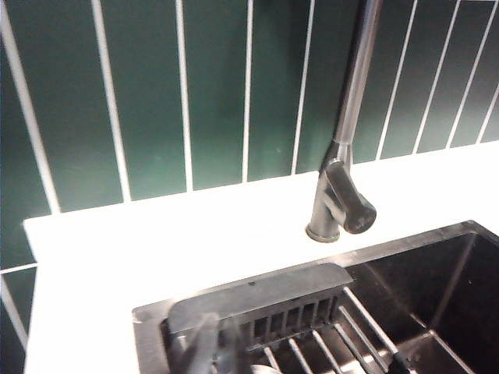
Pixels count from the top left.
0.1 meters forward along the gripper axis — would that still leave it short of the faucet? yes
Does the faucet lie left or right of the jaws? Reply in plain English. To line up with the faucet, the gripper must shift right.
